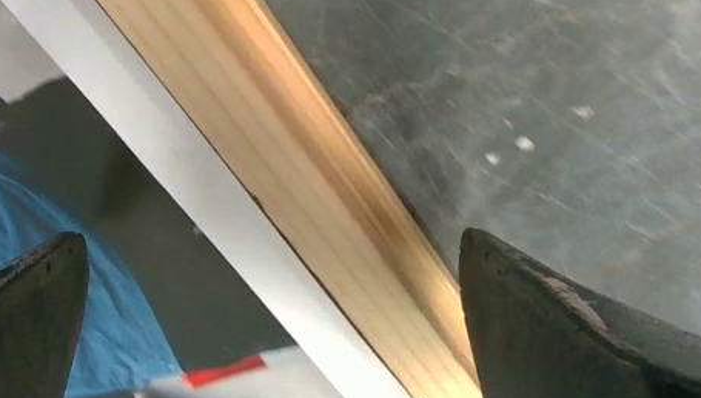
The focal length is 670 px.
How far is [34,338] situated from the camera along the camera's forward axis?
0.111m

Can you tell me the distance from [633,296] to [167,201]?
0.116m

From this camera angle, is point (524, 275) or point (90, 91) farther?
point (90, 91)

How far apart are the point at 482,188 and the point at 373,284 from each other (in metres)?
0.035

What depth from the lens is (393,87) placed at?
14.1 cm

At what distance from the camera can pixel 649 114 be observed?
0.147 m

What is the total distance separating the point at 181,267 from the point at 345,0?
76 mm

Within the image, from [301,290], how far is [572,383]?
0.266 ft

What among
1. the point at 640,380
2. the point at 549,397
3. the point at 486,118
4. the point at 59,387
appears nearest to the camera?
the point at 640,380

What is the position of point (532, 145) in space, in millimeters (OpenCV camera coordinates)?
(39, -12, 150)

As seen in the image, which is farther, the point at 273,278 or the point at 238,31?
the point at 273,278

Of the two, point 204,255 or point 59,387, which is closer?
point 59,387

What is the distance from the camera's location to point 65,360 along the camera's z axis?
0.129m

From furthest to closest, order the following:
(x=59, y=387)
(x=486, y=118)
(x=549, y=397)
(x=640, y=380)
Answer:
(x=486, y=118), (x=59, y=387), (x=549, y=397), (x=640, y=380)

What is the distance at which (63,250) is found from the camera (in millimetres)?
127

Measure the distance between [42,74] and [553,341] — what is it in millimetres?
111

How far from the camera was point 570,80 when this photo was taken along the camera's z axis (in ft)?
0.466

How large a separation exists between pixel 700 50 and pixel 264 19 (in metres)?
0.088

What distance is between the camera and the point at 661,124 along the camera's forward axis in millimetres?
148

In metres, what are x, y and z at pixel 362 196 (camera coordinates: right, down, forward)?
(0.002, -0.001, 0.153)

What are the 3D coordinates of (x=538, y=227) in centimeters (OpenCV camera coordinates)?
(4.3, 0.6, 16.1)

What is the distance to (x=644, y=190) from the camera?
6.17 inches

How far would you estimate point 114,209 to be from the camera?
6.01 inches
